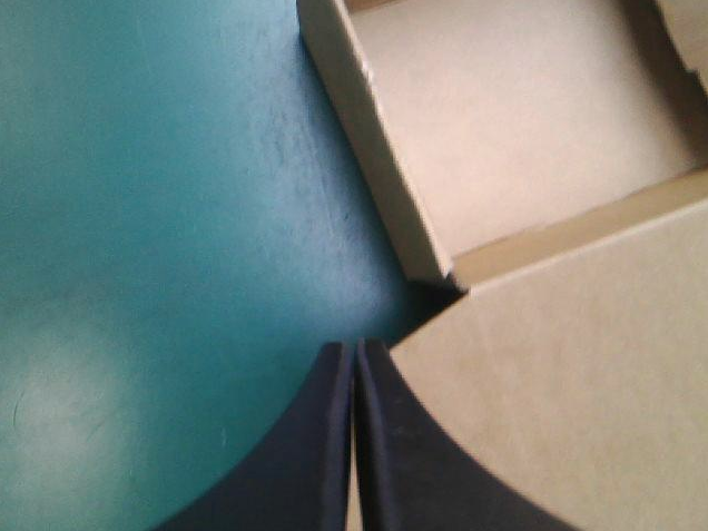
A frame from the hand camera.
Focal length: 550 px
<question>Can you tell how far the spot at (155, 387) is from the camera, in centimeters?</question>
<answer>Its depth is about 32.3 cm.</answer>
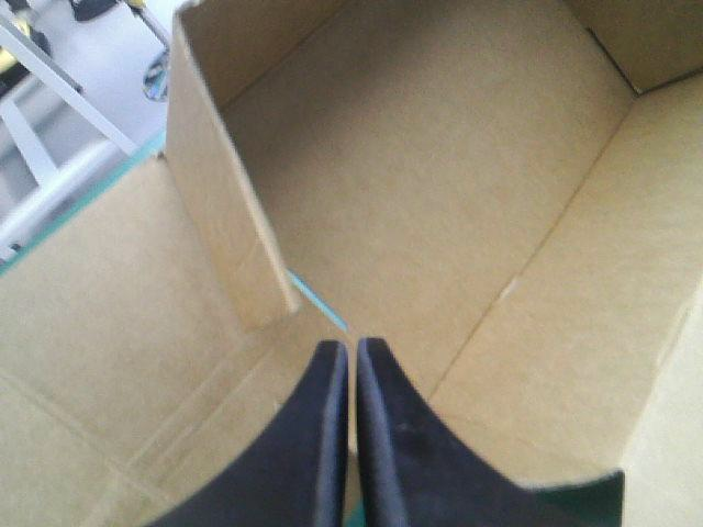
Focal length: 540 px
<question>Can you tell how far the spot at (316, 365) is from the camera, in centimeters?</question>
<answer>Its depth is about 10.3 cm.</answer>
